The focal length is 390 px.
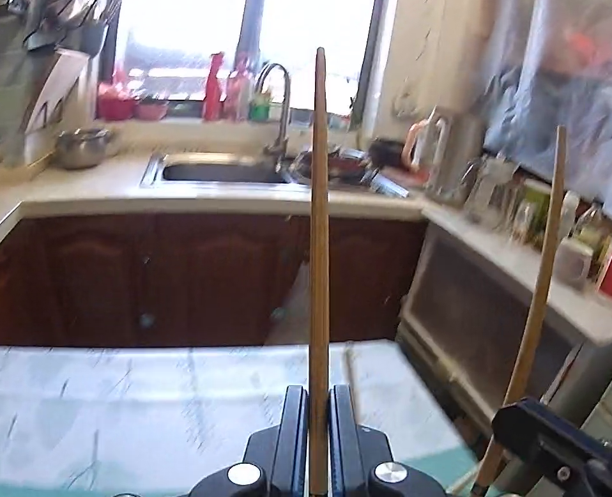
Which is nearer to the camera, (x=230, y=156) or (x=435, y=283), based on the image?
(x=435, y=283)

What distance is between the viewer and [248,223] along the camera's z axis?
41.55 inches

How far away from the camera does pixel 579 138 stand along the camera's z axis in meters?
1.038

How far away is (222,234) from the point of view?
1043 millimetres

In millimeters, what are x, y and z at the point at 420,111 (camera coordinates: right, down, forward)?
(536, -670, 1764)

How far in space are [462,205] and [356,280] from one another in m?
0.450

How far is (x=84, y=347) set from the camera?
102.2 centimetres

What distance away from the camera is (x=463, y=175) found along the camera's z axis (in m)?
1.256

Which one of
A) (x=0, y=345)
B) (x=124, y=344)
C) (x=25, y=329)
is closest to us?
(x=0, y=345)

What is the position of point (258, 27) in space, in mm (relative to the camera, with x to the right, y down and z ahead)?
(-217, -992, 1552)

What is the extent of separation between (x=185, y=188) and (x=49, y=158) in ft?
1.790

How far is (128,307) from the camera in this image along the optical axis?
3.379 feet

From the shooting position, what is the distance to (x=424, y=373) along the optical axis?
1135 mm

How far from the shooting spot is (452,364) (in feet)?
3.244

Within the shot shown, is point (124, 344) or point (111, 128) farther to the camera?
point (111, 128)

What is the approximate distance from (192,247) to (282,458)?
0.994m

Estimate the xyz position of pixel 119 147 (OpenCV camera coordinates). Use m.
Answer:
(-0.708, -0.398, 1.352)

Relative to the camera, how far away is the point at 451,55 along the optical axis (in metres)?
1.639

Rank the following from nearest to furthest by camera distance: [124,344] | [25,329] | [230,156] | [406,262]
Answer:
[25,329] → [124,344] → [406,262] → [230,156]

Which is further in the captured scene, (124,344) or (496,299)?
(124,344)

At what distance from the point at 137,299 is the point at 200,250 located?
23.0 cm

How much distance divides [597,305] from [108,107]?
5.644 feet

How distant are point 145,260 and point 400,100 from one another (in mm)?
1347
